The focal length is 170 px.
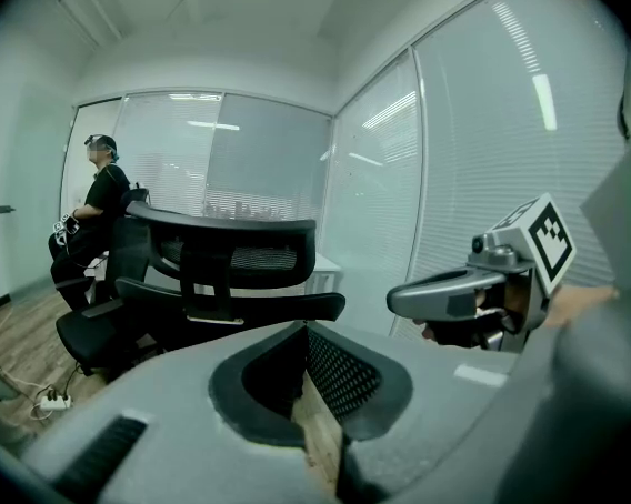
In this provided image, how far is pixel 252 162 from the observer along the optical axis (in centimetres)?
148.4

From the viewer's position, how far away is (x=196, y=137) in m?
1.213

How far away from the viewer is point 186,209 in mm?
1355

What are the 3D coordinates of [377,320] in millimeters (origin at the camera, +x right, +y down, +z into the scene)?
(403, 448, 1036)

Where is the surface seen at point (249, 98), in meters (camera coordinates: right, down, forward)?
(-0.683, -1.630, 1.287)

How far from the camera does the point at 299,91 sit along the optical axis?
1.431m

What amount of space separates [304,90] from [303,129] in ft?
1.734

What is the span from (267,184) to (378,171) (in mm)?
1083

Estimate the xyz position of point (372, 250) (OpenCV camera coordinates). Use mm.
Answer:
(389, -9, 1114)

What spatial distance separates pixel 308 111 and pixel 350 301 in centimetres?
202.8

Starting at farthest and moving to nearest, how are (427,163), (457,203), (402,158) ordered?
(402,158)
(427,163)
(457,203)

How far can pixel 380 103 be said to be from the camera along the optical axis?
37.66 inches

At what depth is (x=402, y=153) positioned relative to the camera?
852 mm

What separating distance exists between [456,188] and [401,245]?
409 mm

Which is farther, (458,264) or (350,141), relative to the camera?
(350,141)

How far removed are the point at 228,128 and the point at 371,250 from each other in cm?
177.2

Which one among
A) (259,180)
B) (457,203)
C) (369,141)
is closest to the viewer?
(457,203)

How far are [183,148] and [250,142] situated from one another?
0.689 metres

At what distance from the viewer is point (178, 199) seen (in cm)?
130.3

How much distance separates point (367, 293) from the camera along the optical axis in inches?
45.23

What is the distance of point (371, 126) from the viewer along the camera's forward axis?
107.4 cm

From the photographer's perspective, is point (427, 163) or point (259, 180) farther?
point (259, 180)
